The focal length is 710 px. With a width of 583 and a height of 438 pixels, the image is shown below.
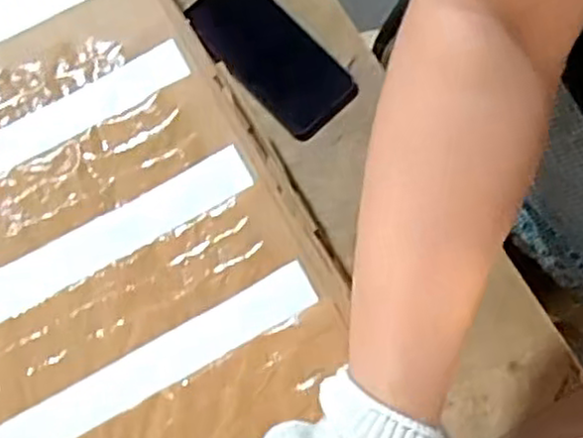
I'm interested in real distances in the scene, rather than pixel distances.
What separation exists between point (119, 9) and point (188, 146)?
0.110m

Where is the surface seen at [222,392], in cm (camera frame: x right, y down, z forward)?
(-4.1, 10.3, 42.4)

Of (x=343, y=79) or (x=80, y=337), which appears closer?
(x=80, y=337)

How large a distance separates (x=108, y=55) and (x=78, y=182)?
89 millimetres

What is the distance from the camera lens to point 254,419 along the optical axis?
42.3 cm

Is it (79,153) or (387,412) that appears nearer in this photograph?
(387,412)

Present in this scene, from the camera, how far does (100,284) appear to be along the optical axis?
1.441ft

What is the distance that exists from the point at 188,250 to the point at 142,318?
50 millimetres

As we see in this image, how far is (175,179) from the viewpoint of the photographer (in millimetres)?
451

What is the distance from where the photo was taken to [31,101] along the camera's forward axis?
0.463 meters

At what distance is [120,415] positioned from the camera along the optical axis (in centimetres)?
41.9

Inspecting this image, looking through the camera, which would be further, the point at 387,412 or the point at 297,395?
the point at 297,395

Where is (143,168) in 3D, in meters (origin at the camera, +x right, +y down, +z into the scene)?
(-0.094, -0.032, 0.453)

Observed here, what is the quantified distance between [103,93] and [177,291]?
14.1 centimetres

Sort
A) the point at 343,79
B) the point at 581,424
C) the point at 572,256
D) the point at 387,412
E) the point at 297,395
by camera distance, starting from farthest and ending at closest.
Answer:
1. the point at 343,79
2. the point at 581,424
3. the point at 572,256
4. the point at 297,395
5. the point at 387,412

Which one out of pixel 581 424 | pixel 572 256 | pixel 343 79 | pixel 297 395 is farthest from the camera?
pixel 343 79

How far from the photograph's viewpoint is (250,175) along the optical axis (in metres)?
0.452

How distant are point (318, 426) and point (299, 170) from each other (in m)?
0.328

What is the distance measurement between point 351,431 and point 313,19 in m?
0.449

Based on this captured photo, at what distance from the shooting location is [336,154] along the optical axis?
64.3cm

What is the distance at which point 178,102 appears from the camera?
1.497ft

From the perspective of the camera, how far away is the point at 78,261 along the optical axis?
17.42 inches

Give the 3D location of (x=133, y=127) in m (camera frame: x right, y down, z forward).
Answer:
(-0.102, -0.059, 0.460)
